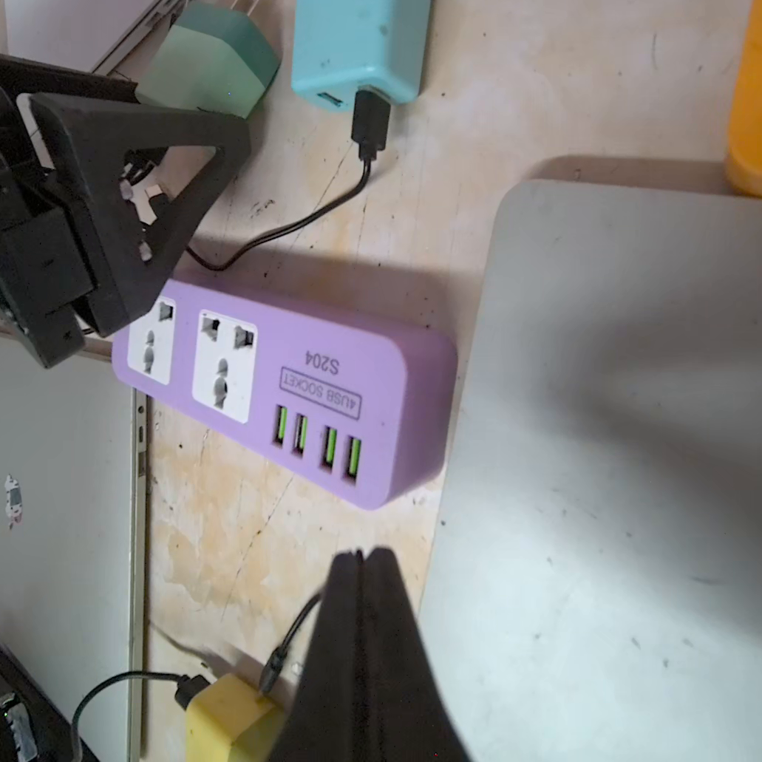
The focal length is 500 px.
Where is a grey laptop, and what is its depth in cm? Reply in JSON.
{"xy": [759, 451], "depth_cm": 10.6}
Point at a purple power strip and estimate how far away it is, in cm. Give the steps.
Pixel: (281, 389)
Opposite edges: (264, 456), (301, 303)
Apparent size = sqrt((301 - 264)^2 + (456 - 303)^2) = 157 px
Real size ≈ 5.1 cm
Distance = focal length * real size / apparent size = 500 * 5.1 / 157 = 16.2 cm
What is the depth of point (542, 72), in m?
0.15
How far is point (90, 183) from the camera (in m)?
0.14
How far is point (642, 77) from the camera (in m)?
0.13
